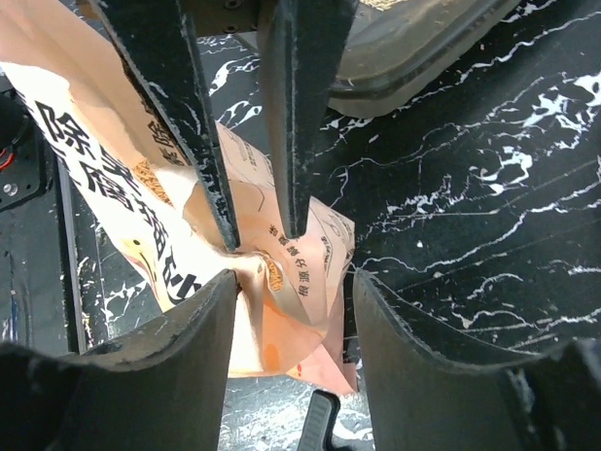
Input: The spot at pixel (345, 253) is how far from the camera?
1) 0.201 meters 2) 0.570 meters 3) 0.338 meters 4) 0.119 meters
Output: 1
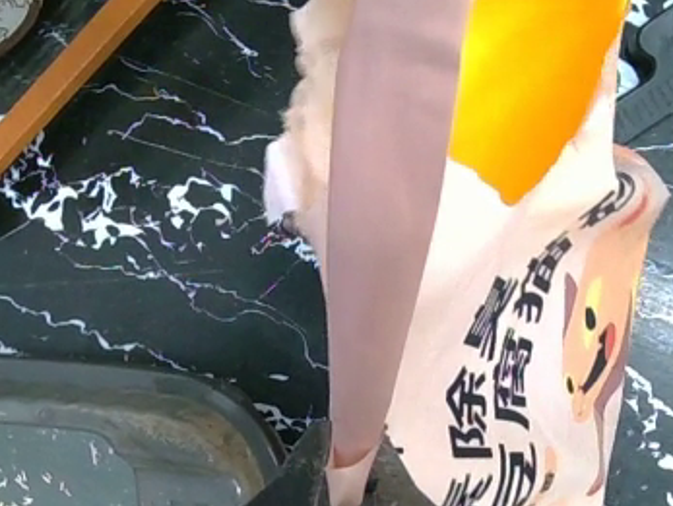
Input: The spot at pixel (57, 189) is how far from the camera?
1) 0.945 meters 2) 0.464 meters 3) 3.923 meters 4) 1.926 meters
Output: 2
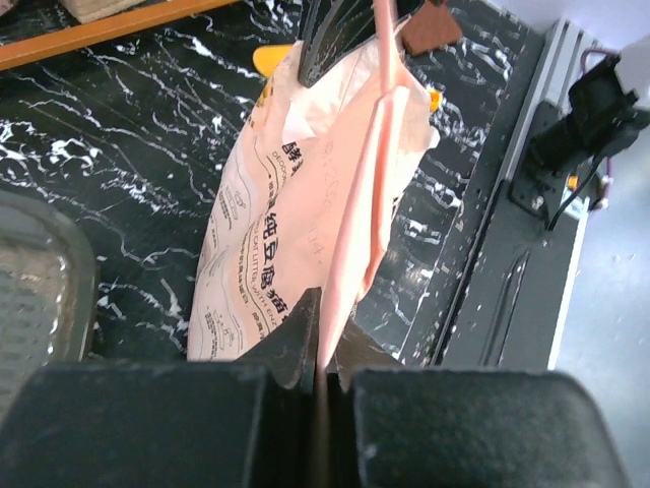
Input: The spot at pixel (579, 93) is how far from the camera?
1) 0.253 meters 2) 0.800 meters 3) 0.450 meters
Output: 3
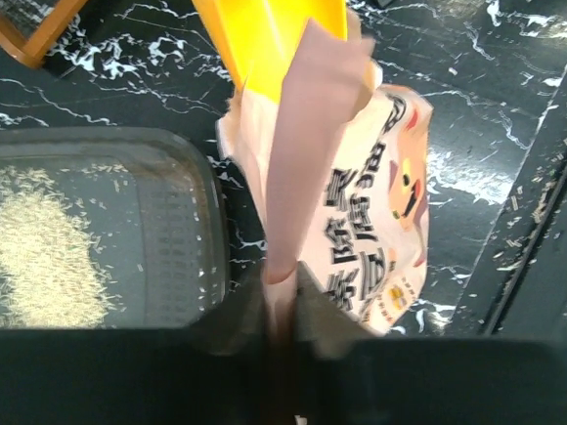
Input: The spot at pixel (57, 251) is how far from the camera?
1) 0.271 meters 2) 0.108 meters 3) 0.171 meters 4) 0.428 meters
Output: 4
